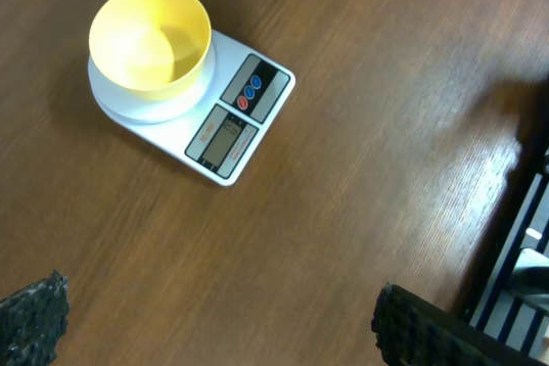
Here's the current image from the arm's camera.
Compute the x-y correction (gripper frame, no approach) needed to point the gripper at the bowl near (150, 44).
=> left 83 millimeters, then up 48 millimeters
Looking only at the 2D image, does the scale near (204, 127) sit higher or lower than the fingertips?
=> higher
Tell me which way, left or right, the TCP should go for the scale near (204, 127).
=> left
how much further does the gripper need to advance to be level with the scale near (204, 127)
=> 279 millimeters
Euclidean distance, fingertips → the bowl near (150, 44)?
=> 338 millimeters
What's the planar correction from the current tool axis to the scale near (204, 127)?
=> left 23 millimeters, then down 33 millimeters
